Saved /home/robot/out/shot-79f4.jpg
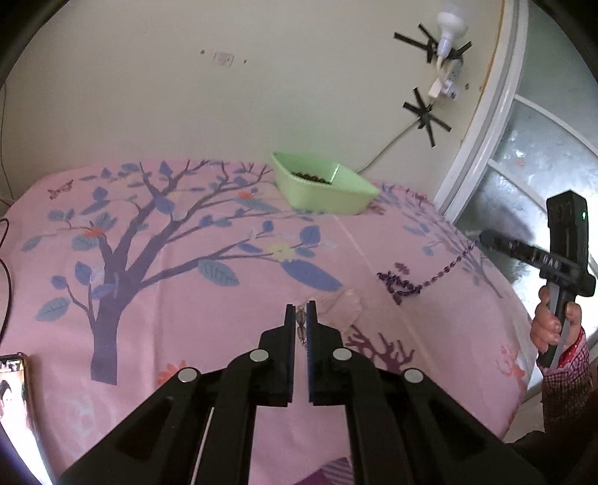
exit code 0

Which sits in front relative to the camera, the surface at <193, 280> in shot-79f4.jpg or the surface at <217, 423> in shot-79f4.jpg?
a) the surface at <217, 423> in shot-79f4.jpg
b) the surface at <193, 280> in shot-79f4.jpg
a)
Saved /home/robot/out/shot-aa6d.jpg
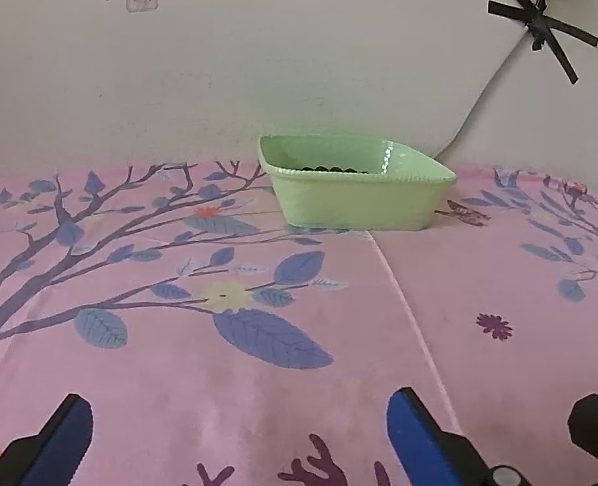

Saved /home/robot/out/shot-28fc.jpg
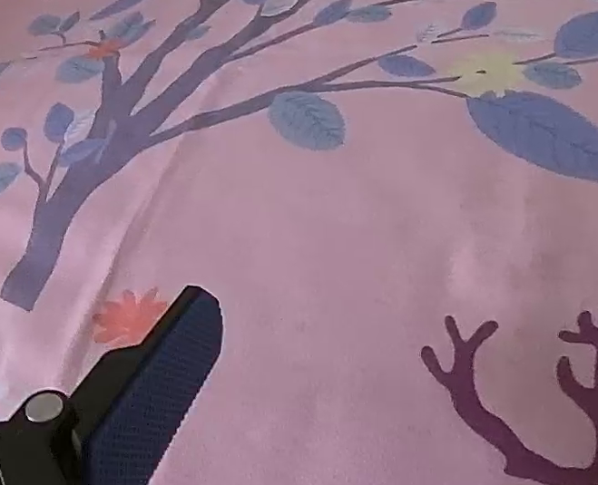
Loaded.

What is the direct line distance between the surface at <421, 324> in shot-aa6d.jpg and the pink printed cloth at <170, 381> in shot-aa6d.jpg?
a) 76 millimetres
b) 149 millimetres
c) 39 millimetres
b)
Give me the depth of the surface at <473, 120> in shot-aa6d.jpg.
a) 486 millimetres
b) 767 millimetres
a)
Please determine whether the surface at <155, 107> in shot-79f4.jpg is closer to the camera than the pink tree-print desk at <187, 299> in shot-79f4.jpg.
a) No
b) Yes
a)
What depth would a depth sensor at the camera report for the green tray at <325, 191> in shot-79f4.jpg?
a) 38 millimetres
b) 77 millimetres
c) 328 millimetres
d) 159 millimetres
c)
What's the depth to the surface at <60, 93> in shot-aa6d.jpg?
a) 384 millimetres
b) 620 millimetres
a)
